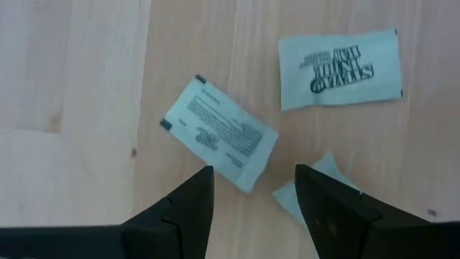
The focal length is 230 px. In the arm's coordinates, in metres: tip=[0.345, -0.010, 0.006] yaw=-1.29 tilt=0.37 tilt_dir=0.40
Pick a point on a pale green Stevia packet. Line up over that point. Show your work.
Pale green Stevia packet: pixel (341, 69)
Where the gripper would land: (252, 168)
Gap right in the image: about 0.045 m
Gap up in the image: about 0.051 m
Image right, in the arm's axes = (cos(yaw), sin(yaw)) = (cos(-1.29), sin(-1.29)) = (0.277, -0.961)
Image up, in the arm's axes = (-sin(yaw), cos(yaw)) = (0.961, 0.277)
Move = gap right * image right + gap up * image up = 0.045 * (0.277, -0.961) + 0.051 * (0.961, 0.277) = (0.061, -0.029) m
New position = tip + move = (0.345, -0.010) + (0.061, -0.029) = (0.406, -0.039) m
Length of the move = sqrt(0.061^2 + (-0.029)^2) = 0.068 m
Lined up before the move (within 0.02 m)? 0.068 >= 0.02, so no
